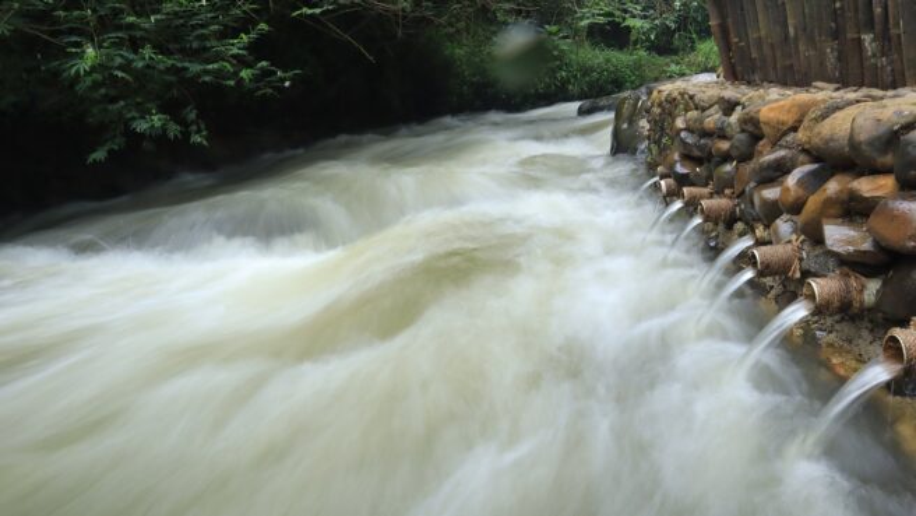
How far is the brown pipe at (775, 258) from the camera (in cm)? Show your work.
Edge pixels: (750, 256), (801, 256)
True span ≈ 23.5 cm
Span in pixels = 801 - 750 = 51 px
Focal length ≈ 550 px
Distance = focal length × true span / span in pixels = 550 × 23.5 / 51 = 253.4 cm
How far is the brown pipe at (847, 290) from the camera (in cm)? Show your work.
Edge pixels: (802, 291), (878, 291)
True span ≈ 29.3 cm
Span in pixels = 878 - 802 = 76 px
Distance = focal length × true span / span in pixels = 550 × 29.3 / 76 = 212.0 cm
